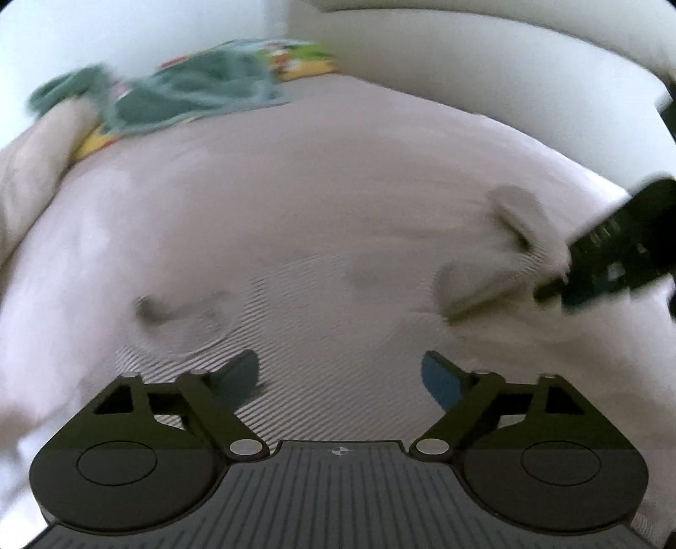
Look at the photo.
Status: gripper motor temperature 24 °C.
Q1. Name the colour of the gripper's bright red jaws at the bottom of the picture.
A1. The gripper's jaws at the bottom are black or dark grey, not bright red.

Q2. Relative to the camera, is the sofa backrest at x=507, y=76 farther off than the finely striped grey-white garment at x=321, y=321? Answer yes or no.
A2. yes

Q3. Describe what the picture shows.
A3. A dark two-jawed gripper is over a pale padded surface where a finely striped garment is spread out, with crumpled coloured cloth towards the back and another dark device reaching in from the side.

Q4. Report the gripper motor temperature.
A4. The gripper motor temperature is 24 °C.

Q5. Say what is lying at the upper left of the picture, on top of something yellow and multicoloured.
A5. It is a crumpled green cloth or garment.

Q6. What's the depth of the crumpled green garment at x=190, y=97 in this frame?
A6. 0.673 m

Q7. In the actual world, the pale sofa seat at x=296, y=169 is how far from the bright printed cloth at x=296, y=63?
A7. 0.722 m

